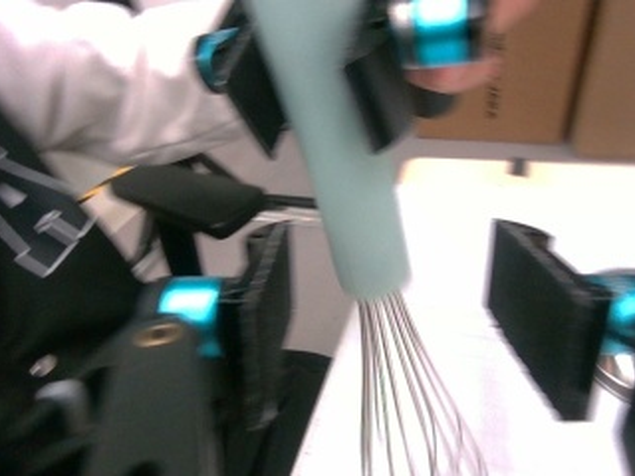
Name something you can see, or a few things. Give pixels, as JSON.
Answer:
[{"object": "wires", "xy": [401, 385]}]

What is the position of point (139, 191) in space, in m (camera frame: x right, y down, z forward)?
(-0.225, -0.059, 0.565)

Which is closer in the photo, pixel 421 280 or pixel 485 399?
pixel 485 399

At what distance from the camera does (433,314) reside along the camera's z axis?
1.188 ft

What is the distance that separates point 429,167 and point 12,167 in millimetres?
468

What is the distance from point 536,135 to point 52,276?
2.295 meters

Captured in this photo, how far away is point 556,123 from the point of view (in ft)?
6.854

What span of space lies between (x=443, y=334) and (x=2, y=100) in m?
0.416

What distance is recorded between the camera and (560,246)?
16.05 inches

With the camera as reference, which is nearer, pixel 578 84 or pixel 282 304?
pixel 282 304

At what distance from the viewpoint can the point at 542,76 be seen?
197.1 centimetres

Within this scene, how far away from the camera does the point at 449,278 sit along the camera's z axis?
0.394m

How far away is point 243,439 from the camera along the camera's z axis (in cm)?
42.3

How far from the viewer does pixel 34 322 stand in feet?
1.293

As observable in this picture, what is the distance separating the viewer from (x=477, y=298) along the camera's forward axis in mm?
370

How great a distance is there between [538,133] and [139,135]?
7.234 feet

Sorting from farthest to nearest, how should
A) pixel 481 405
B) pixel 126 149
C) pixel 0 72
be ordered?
pixel 126 149 > pixel 0 72 > pixel 481 405

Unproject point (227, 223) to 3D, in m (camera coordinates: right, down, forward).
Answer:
(-0.100, -0.017, 0.492)
